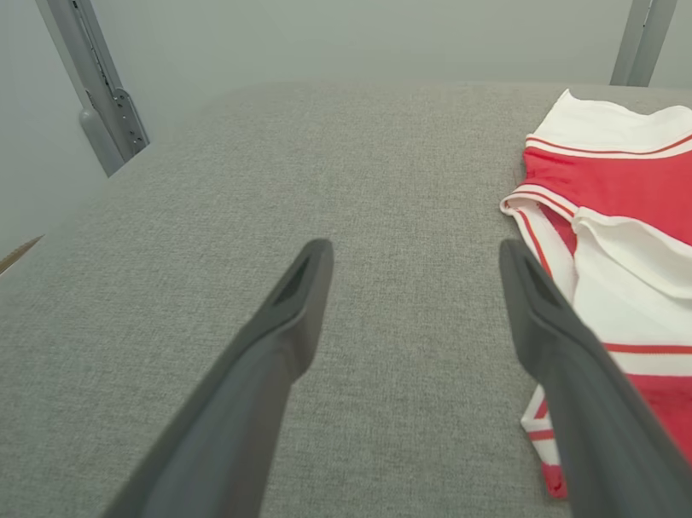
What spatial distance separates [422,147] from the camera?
0.324 meters

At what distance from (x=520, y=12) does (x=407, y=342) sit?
2.243 feet

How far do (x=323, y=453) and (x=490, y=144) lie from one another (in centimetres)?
25.4

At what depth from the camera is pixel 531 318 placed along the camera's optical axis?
78 mm

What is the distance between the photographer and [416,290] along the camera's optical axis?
0.732 ft

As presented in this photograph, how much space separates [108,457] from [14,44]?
70.4cm

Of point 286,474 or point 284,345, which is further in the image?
point 286,474

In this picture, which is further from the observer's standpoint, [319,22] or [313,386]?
[319,22]

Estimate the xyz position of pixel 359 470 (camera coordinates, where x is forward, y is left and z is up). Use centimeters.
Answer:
(17.6, -0.6, -8.7)

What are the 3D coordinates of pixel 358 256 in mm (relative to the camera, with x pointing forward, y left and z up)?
(245, -8, 1)

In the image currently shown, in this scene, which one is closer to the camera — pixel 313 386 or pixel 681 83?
pixel 313 386

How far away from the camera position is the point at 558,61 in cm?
67.6

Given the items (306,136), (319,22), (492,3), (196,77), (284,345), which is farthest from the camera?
(196,77)

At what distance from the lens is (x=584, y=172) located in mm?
266

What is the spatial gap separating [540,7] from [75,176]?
2.787ft

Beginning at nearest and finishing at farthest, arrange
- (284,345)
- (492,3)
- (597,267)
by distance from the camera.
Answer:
(284,345) < (597,267) < (492,3)

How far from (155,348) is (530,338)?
0.197 meters

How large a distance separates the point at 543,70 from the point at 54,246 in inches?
29.64

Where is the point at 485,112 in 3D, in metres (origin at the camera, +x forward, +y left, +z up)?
(0.365, -0.129, 0.137)

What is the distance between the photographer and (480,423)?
0.583 ft

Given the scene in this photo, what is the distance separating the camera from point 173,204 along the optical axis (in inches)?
12.27

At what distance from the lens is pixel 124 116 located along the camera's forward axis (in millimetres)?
873

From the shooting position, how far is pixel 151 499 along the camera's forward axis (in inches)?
2.27
